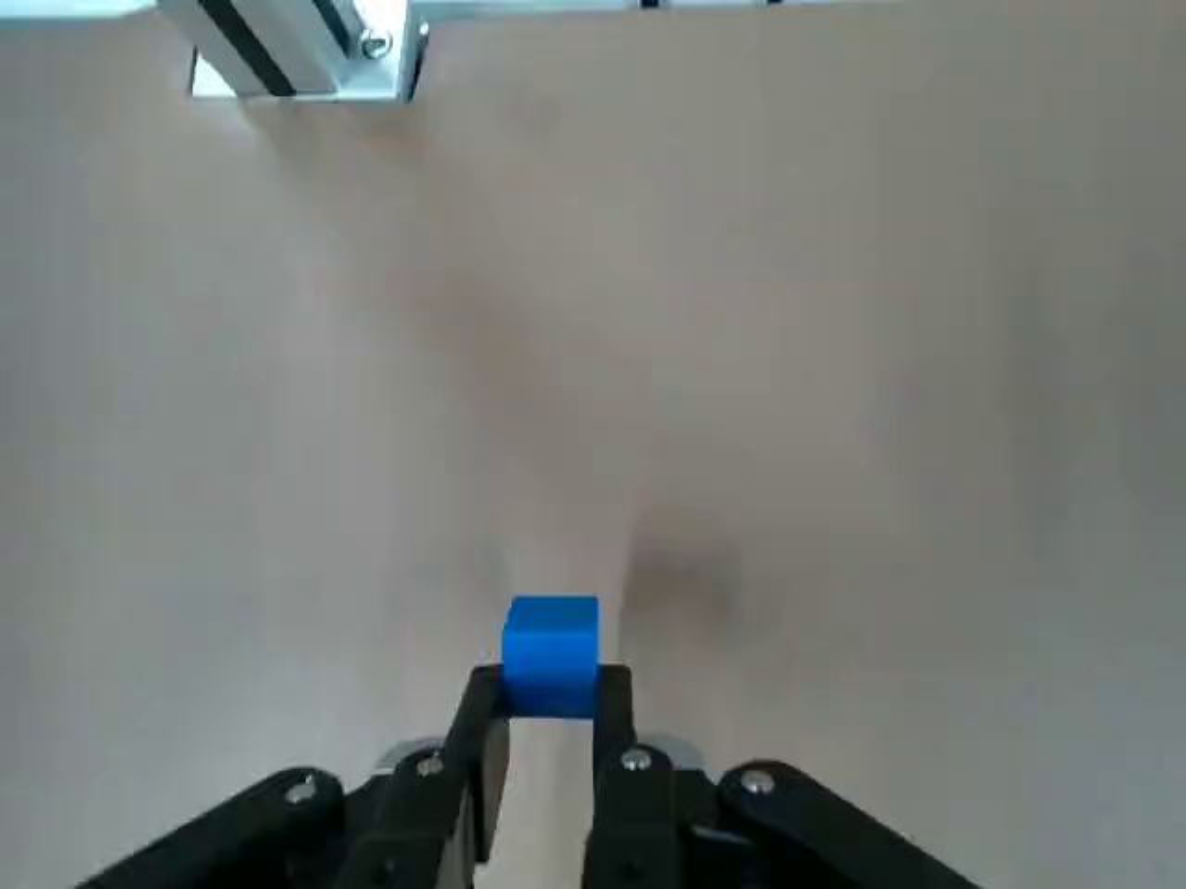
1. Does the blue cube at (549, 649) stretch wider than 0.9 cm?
yes
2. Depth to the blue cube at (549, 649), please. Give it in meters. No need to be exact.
0.15
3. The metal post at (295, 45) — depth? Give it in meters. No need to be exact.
0.23
